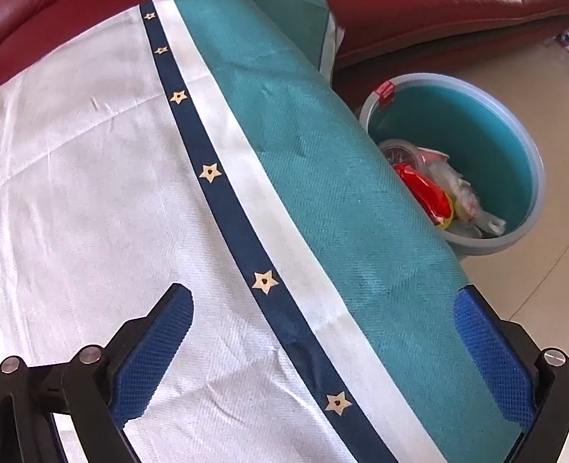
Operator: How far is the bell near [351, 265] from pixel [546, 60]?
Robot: No bell visible
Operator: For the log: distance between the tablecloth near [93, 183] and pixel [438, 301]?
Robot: 27.8 centimetres
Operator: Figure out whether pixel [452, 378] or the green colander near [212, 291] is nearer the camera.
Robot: No green colander in view
